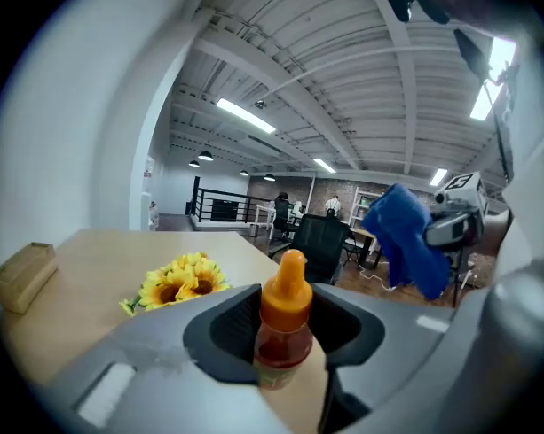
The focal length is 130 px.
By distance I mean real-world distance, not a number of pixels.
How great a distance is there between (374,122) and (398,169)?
7.560 ft

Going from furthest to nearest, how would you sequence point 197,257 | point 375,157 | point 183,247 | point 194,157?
point 194,157
point 375,157
point 183,247
point 197,257

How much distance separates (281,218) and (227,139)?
3.395 meters

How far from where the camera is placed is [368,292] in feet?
5.763

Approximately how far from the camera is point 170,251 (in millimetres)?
521

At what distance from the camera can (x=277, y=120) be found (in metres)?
2.676

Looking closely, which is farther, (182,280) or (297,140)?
(297,140)

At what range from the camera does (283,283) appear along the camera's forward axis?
8.5cm

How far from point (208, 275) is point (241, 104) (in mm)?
3251

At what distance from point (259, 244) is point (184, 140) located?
187.83 inches

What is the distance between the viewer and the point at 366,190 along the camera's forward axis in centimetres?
372.7

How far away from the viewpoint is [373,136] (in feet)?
7.330

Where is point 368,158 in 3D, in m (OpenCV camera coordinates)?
(2.562, -1.552, 2.905)

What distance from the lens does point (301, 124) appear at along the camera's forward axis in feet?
8.686

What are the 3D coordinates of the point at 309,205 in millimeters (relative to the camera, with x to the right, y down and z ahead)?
(1419, -457, 4968)

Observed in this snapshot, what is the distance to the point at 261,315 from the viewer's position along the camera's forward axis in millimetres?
92

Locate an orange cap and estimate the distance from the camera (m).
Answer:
[283, 323], 0.081 m

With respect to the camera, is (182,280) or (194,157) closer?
(182,280)
